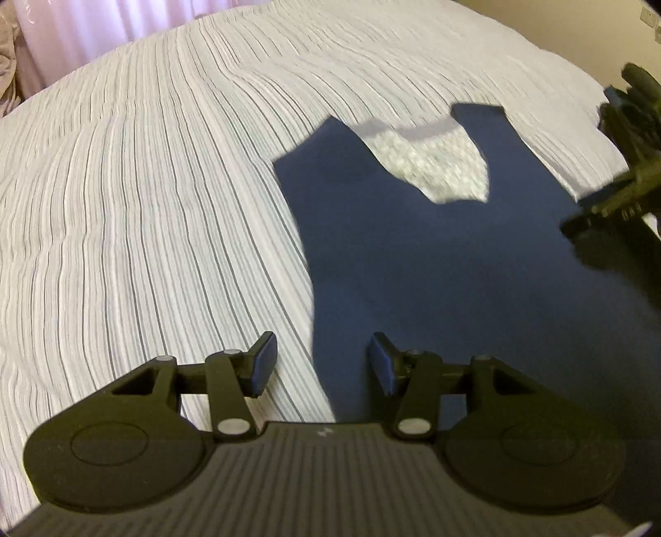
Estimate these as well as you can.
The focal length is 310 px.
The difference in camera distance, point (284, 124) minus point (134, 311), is 10 centimeters.
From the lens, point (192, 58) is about 40 centimeters away.
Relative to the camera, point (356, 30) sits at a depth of 46 centimeters.
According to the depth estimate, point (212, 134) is 29 centimeters from the camera.
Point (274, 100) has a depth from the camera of 32 centimeters.
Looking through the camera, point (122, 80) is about 38 centimeters away.
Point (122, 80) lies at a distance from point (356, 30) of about 45 centimeters.
